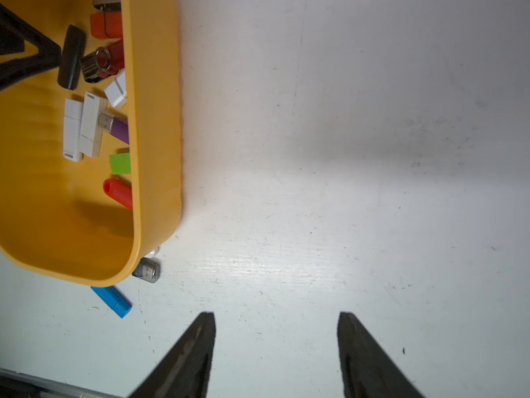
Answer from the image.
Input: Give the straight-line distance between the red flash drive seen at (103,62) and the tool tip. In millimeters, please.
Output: It's 240 millimeters.
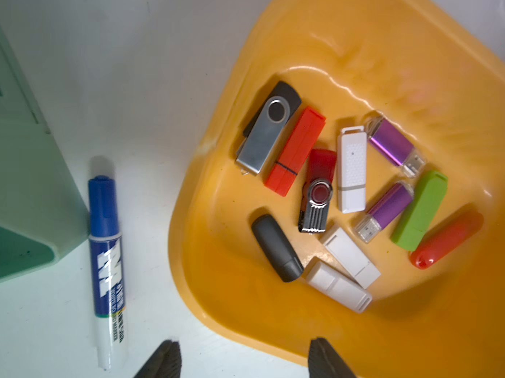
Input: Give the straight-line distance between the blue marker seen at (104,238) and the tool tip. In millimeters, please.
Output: It's 109 millimeters.
